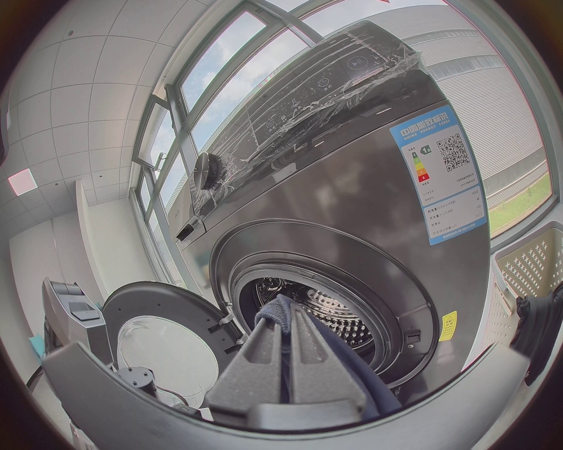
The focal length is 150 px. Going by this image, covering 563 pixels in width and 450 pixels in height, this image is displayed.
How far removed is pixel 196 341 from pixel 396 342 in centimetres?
42.4

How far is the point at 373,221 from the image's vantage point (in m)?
0.128

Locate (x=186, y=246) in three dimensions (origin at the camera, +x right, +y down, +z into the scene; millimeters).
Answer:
(-252, 58, 358)

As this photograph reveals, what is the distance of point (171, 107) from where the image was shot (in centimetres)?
128.0

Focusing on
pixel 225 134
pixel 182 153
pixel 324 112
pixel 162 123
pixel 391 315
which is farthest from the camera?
pixel 162 123

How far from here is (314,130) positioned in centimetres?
12.7

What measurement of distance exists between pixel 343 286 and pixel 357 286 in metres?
0.017

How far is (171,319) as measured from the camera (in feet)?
0.928

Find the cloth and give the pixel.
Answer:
(275,307)

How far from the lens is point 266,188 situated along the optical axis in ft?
0.574

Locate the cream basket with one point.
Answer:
(528, 276)

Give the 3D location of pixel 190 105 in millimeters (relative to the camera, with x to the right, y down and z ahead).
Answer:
(-1057, -1371, 1304)

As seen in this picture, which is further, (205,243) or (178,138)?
(178,138)

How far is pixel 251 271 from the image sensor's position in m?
0.247

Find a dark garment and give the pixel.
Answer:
(539,328)

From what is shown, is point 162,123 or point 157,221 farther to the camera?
point 157,221

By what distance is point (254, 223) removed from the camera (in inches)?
8.09

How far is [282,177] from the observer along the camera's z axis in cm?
16.1

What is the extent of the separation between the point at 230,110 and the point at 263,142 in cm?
135.9

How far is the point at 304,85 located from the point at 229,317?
0.472 meters
